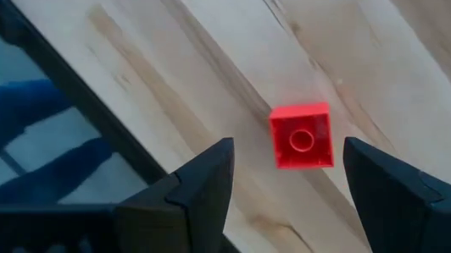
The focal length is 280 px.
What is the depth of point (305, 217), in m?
0.188
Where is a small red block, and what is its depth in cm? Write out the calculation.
Location: (299, 122)
Endpoints: (273, 139), (330, 134)
Span in the image = √((330 - 273)² + (139 - 134)²) = 57 px
Physical span ≈ 3.1 cm
Depth = focal length × physical span / span in the image = 280 × 3.1 / 57 = 15.2 cm
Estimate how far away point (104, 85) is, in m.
0.190
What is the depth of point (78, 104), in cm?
19.9
